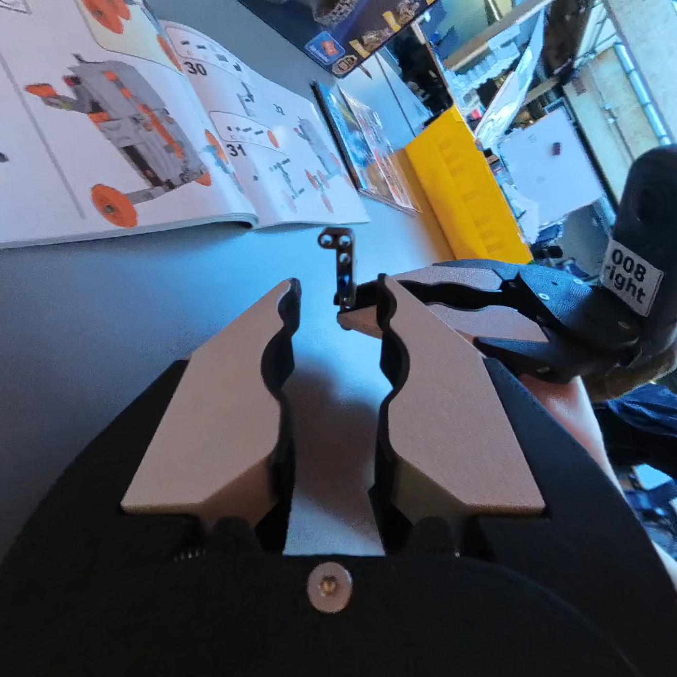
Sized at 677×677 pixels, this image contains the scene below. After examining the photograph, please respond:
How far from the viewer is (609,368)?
19.4 centimetres

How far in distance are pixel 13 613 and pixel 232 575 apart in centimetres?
2.9

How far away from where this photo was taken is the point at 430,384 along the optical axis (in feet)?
0.287

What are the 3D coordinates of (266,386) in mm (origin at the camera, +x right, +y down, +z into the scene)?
(-16, 10, 87)

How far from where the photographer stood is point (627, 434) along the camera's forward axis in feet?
3.907

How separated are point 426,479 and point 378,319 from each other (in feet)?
0.232

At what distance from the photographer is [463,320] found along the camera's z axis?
0.616ft

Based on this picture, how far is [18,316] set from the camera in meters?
0.106

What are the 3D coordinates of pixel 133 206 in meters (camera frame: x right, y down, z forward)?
(-0.074, -0.048, 0.139)

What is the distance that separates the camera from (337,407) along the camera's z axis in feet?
0.701

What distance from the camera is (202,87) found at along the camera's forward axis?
0.687 ft

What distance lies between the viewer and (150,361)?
0.133 metres

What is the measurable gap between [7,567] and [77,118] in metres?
0.139

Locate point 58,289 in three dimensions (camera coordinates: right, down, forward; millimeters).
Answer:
(-84, -15, 117)

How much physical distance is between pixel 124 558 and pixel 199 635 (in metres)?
0.019

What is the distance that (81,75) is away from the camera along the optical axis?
137 millimetres

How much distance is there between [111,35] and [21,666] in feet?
0.645
